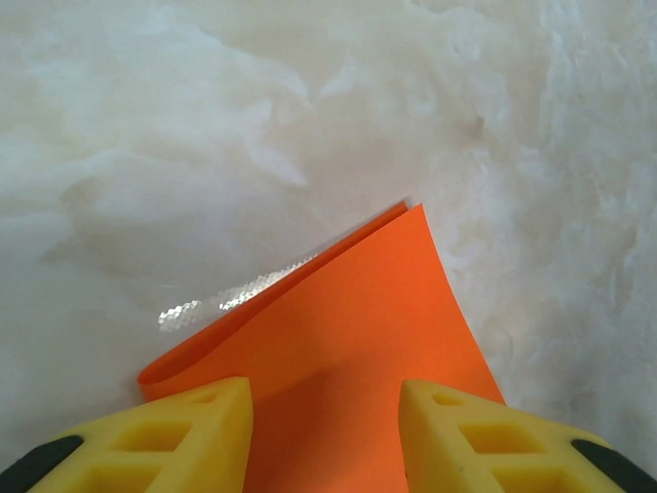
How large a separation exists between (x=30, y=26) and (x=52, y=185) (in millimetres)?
35

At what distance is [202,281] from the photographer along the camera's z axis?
0.314ft

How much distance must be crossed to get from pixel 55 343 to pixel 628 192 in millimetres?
255

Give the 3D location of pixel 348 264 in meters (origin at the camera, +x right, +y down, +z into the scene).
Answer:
(0.008, 0.004, 0.117)

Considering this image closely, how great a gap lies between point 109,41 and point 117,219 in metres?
0.042

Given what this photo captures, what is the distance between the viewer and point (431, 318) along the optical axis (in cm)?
13.0

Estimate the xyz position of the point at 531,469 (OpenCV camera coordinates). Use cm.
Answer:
(3.0, 3.2, 5.7)

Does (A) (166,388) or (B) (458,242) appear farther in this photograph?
(B) (458,242)

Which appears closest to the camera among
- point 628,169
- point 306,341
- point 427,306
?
point 306,341

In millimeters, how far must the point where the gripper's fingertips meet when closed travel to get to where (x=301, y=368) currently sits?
13

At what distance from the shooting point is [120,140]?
0.298ft

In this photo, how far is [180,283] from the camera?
3.66 inches

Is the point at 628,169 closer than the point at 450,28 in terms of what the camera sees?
No

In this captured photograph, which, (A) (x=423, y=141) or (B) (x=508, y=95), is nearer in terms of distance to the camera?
(A) (x=423, y=141)

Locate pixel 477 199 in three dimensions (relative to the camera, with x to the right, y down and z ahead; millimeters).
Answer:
(58, -19, 149)

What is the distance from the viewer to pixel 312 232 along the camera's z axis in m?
0.112

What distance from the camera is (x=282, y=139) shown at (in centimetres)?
11.2

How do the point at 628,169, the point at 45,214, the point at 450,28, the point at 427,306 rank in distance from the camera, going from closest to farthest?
the point at 45,214 → the point at 427,306 → the point at 450,28 → the point at 628,169

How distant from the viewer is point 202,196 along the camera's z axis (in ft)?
0.323

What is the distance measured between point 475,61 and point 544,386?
0.427 ft

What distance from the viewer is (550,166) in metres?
0.176

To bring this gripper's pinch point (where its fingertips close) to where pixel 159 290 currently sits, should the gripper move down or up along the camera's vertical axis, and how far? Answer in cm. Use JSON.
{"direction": "up", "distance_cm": 2.5}

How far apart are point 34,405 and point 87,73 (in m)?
0.070

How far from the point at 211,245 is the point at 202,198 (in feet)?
0.039

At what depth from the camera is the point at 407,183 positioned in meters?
0.132

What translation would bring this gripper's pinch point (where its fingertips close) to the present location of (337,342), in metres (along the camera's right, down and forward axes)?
(0.003, -0.009, 0.018)

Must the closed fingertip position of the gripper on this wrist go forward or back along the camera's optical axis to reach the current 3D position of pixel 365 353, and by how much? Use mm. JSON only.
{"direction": "forward", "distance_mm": 22}
